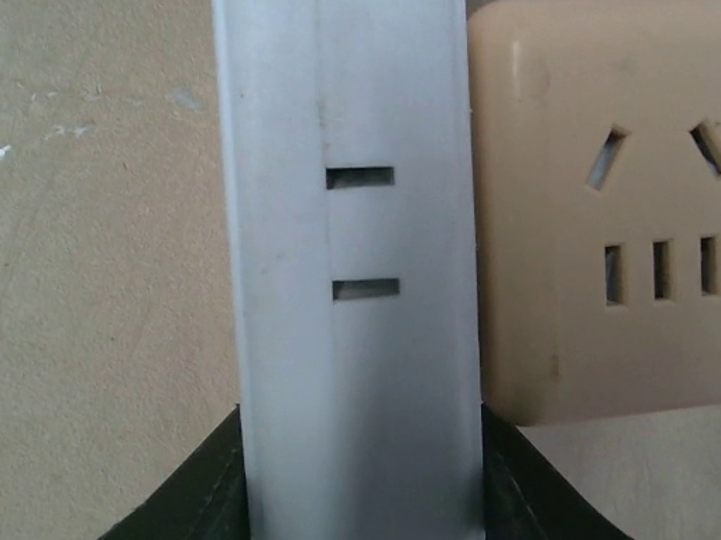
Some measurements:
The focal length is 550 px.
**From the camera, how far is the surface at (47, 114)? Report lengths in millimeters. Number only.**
125

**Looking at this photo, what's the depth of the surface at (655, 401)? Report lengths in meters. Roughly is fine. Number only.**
0.07

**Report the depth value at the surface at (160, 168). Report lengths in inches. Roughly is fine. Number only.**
5

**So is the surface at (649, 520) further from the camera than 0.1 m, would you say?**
Yes.

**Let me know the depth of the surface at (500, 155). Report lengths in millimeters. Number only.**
70

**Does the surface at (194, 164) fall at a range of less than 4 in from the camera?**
No.

